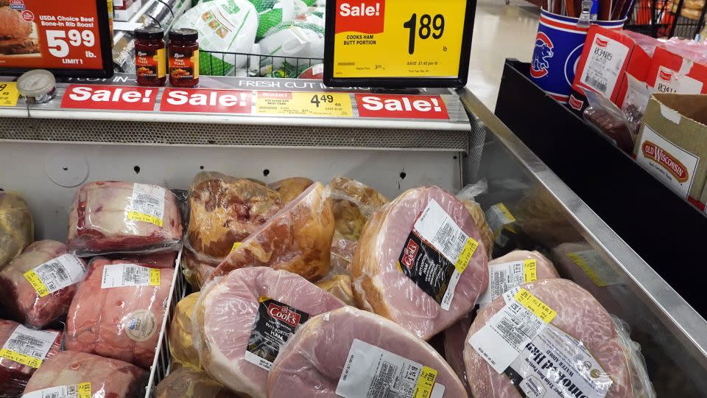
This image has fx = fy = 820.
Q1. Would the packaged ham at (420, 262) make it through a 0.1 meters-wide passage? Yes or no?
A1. No

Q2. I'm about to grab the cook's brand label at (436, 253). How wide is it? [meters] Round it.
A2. 0.12

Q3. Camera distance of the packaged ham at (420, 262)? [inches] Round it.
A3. 50

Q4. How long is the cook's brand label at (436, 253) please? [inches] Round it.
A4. 7

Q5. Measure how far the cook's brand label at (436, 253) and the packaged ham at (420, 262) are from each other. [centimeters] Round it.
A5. 4

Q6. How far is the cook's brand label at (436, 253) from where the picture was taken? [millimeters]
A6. 1299

